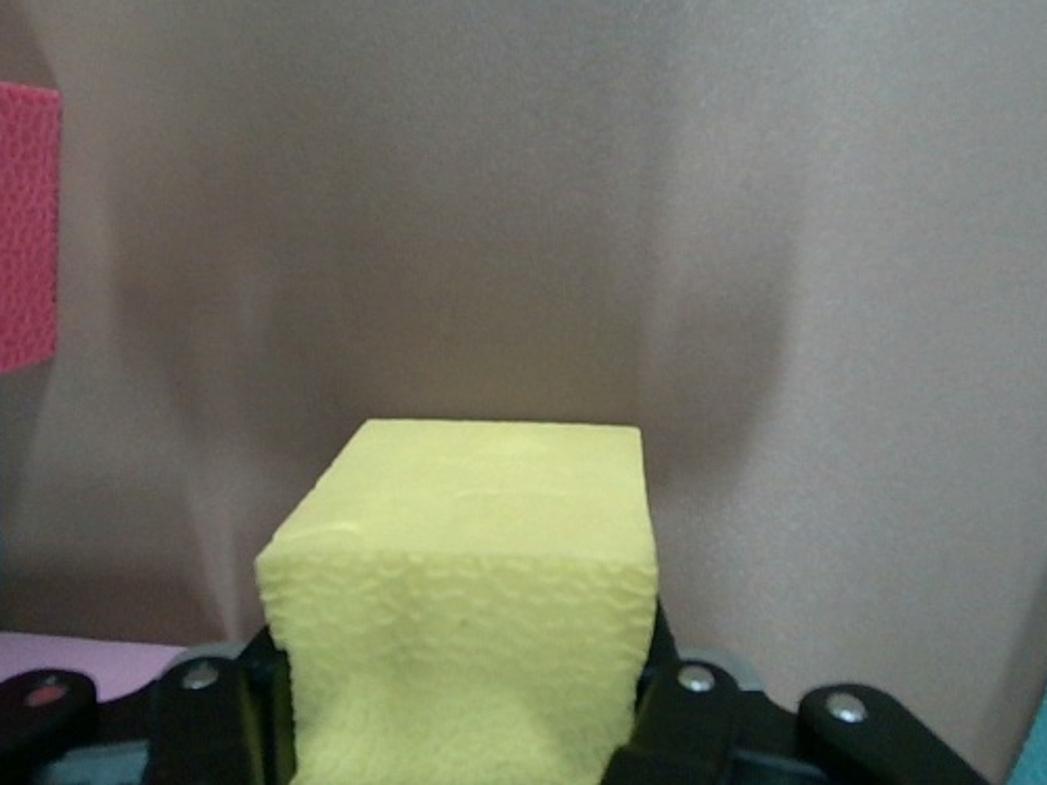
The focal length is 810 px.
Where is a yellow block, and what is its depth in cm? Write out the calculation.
Pixel: (457, 587)
Opposite edges: (269, 619), (652, 619)
Span in pixels = 652 - 269 = 383 px
Real span ≈ 5.7 cm
Depth = focal length * real span / span in pixels = 810 * 5.7 / 383 = 12.1 cm
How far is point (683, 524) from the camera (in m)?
0.18
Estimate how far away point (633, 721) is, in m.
0.12
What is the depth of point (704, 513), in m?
0.18
